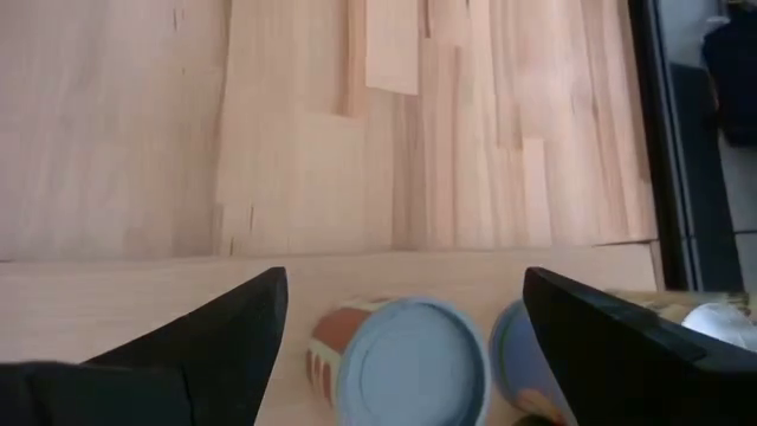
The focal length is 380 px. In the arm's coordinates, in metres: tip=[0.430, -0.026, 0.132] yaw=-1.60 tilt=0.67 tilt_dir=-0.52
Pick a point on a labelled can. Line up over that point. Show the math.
Labelled can: at (398, 359)
Where the gripper would land: (327, 290)
Error right in the image ~ 0.016 m
Error up in the image ~ -0.028 m
Image right, in the arm's axes = (cos(yaw), sin(yaw)) = (cos(-1.60), sin(-1.60)) = (-0.029, -1.000)
Image up, in the arm's axes = (-sin(yaw), cos(yaw)) = (1.000, -0.029)
Move = error right * image right + error up * image up = 0.016 * (-0.029, -1.000) + (-0.028) * (1.000, -0.029) = (-0.028, -0.015) m
Target = tip + move = (0.430, -0.026) + (-0.028, -0.015) = (0.402, -0.041) m
Distance to move = sqrt((-0.028)**2 + (-0.015)**2) = 0.032 m
Already lined up (within 0.02 m)? 0.032 >= 0.02, so no
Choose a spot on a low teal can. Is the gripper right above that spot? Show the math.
Low teal can: at (524, 378)
Where the gripper would land: (327, 290)
Error right in the image ~ 0.097 m
Error up in the image ~ -0.044 m
Image right, in the arm's axes = (cos(yaw), sin(yaw)) = (cos(-1.60), sin(-1.60)) = (-0.029, -1.000)
Image up, in the arm's axes = (-sin(yaw), cos(yaw)) = (1.000, -0.029)
Move = error right * image right + error up * image up = 0.097 * (-0.029, -1.000) + (-0.044) * (1.000, -0.029) = (-0.047, -0.096) m
Target = tip + move = (0.430, -0.026) + (-0.047, -0.096) = (0.383, -0.122) m
Distance to move = sqrt((-0.047)**2 + (-0.096)**2) = 0.107 m
Lined up (within 0.02 m)? 0.107 >= 0.02, so no
